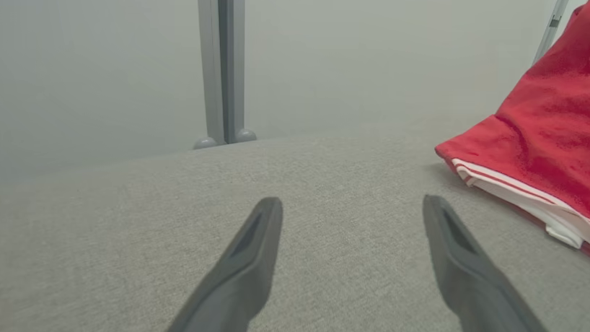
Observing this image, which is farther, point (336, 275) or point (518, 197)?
point (518, 197)

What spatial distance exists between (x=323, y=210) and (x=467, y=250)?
0.186 meters

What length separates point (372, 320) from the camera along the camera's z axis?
18.4 centimetres

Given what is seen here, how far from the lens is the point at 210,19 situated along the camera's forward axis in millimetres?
542

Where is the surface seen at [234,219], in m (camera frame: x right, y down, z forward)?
(-0.039, 0.036, 0.250)

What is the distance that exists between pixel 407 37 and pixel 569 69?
0.476m

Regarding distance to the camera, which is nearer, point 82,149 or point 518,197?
point 518,197

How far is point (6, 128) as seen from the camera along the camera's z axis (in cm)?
48.0

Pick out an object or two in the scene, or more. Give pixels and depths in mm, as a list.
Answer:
- frame post [226, 22]: 555 mm

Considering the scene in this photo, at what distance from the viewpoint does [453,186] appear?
1.037ft

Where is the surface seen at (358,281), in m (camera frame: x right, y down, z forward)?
(0.036, 0.067, 0.206)

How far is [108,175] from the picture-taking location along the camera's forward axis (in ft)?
0.998

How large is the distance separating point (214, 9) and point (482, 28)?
0.636m

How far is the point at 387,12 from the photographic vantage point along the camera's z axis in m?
0.676

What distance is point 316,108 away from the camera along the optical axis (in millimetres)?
721

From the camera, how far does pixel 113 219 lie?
249 millimetres

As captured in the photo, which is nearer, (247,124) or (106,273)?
(106,273)

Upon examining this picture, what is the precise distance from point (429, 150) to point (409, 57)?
446 millimetres
